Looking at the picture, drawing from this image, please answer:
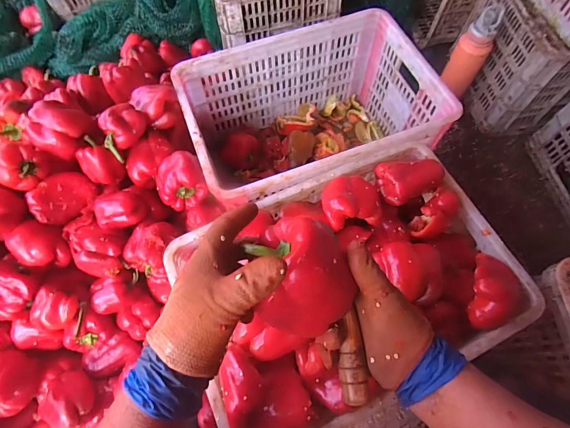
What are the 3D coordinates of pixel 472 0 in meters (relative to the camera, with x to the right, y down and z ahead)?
(0.541, -0.617, 0.981)

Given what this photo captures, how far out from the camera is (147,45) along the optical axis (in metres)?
1.018

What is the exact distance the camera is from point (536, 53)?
0.770 metres

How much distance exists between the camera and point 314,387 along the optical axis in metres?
0.468

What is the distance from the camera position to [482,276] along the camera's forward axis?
1.653 ft

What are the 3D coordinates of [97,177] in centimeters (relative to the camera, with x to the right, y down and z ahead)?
(-36.4, -7.1, 65.6)

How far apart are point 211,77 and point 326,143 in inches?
13.12

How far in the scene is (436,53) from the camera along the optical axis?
108.0 centimetres

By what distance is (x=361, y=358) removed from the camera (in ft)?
1.041

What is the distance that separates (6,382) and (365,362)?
64.8 centimetres

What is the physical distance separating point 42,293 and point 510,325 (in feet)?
2.531

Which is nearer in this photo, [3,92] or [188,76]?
[188,76]

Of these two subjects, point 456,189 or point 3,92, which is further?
point 3,92

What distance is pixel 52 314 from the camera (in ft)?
1.946

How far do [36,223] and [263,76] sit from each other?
1.880ft

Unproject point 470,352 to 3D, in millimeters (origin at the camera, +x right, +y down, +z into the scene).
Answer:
(272, 203, 490)

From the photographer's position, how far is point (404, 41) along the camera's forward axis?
0.754 meters

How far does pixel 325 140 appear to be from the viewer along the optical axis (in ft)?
2.989

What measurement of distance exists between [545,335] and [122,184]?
85.5 centimetres

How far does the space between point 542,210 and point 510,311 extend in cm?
51.7

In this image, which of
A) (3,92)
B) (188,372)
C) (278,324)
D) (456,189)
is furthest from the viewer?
(3,92)

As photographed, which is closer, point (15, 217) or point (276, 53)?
point (15, 217)

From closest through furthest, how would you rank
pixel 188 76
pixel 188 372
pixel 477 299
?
pixel 188 372 < pixel 477 299 < pixel 188 76
